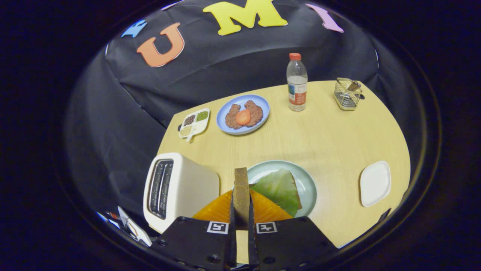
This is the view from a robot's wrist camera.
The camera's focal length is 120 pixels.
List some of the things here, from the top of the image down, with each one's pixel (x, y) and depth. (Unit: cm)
1. plastic bottle: [296, 73], 26.9 cm
2. blue plate: [259, 101], 46.1 cm
3. brown meat patty: [256, 112], 42.7 cm
4. red tomato slice: [243, 117], 41.9 cm
5. brown meat patty: [230, 121], 43.8 cm
6. white divided tray: [196, 127], 48.3 cm
7. green lettuce leaf: [279, 186], 23.6 cm
8. white toaster: [176, 186], 16.5 cm
9. light green plate: [307, 190], 22.8 cm

